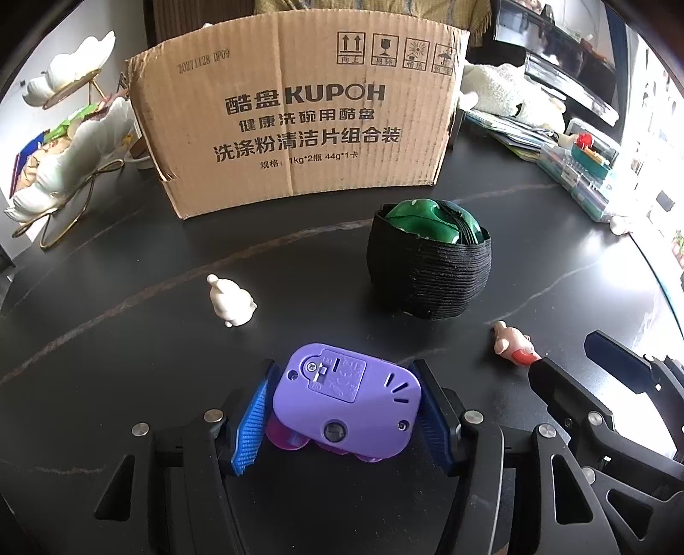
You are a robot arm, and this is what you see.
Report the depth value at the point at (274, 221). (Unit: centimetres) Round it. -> 19 centimetres.
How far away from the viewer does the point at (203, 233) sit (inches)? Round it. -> 7 inches.
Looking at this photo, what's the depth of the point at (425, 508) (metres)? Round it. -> 0.09 metres.
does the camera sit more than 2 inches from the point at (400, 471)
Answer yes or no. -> Yes.
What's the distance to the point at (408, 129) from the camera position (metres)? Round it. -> 0.16 metres.
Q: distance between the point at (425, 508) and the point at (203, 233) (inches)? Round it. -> 9 inches.
